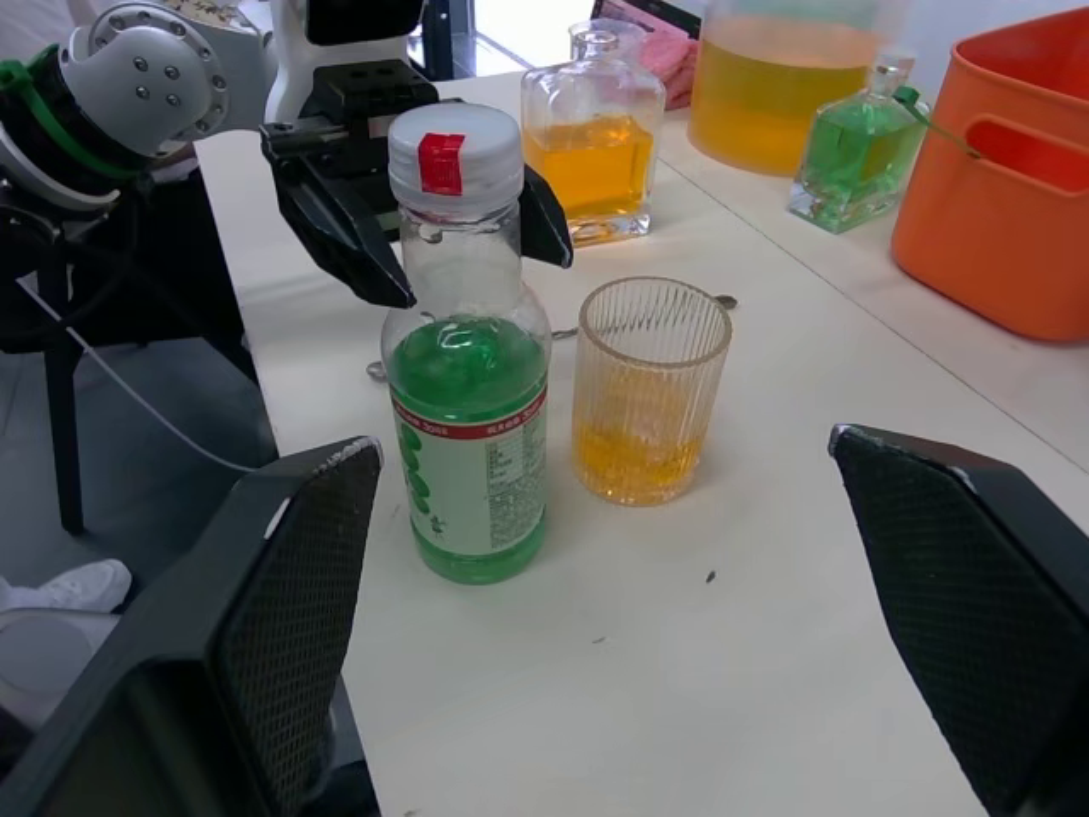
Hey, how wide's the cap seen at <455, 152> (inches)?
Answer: around 1.5 in
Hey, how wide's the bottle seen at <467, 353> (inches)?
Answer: around 2.3 in
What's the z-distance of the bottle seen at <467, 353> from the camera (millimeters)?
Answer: around 219 mm
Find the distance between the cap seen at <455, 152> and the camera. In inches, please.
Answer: around 7.0 in
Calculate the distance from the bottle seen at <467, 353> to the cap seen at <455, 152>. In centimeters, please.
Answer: around 6.5 cm
